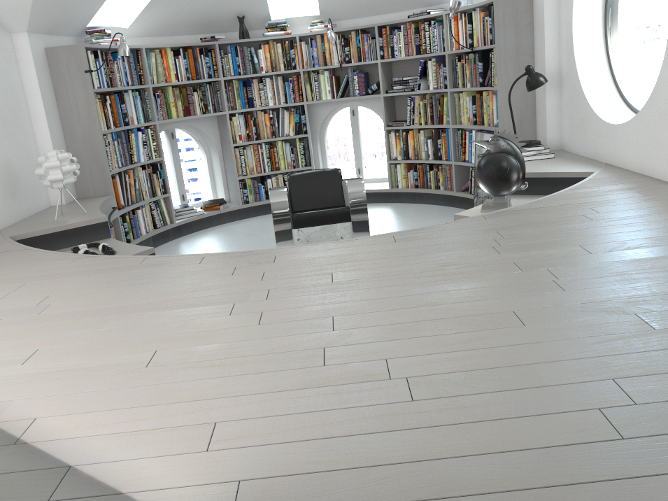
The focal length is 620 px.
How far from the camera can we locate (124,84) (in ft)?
20.1

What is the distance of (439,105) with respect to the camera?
6.75 meters

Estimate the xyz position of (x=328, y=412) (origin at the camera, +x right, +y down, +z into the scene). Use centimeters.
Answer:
(-1, 42, 164)

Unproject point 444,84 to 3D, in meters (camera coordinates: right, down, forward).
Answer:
(1.18, -1.78, 6.58)

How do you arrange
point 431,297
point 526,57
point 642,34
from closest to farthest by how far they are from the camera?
point 431,297, point 526,57, point 642,34

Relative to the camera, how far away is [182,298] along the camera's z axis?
2.67m

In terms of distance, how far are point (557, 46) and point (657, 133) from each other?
1.74 m

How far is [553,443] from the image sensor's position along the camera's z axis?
1.40 metres

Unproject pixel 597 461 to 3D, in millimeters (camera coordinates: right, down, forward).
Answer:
(561, 448, 1322)

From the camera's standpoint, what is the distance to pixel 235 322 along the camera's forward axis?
2.33 meters

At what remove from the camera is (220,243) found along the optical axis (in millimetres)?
6444

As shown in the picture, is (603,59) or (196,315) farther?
(603,59)

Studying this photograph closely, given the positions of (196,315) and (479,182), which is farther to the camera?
(479,182)

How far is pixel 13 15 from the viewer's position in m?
4.91

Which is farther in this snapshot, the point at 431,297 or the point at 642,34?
the point at 642,34

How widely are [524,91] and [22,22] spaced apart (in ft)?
14.2

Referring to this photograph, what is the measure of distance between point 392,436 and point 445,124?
5.62m

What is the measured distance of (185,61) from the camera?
677 cm

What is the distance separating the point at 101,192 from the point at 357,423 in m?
4.89

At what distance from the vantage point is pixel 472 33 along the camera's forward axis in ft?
19.8

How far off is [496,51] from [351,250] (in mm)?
3308

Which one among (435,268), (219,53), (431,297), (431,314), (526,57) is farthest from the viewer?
(219,53)

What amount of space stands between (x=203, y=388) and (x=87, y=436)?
0.33 meters
